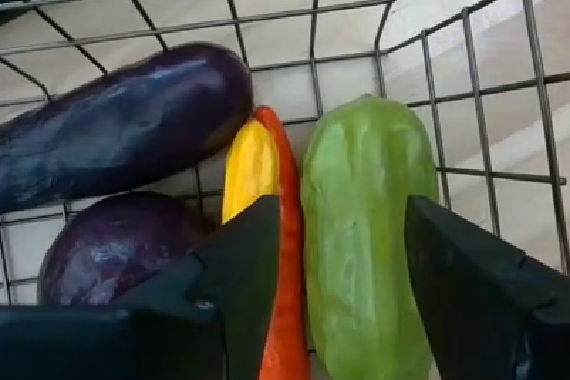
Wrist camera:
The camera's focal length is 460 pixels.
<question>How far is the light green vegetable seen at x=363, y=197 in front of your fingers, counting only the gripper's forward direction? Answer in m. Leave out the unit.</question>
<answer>0.042</answer>
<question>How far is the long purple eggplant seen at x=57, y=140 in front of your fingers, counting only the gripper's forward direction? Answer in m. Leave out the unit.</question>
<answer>0.054</answer>
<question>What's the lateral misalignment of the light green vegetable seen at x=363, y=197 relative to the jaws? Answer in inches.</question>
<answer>right 0.4</answer>
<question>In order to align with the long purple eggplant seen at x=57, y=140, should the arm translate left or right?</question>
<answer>left</answer>
